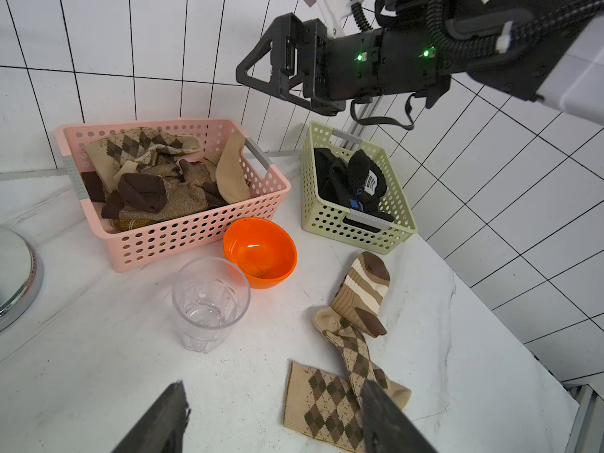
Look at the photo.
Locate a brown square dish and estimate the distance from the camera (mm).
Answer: not visible
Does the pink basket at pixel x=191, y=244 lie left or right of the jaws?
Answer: left
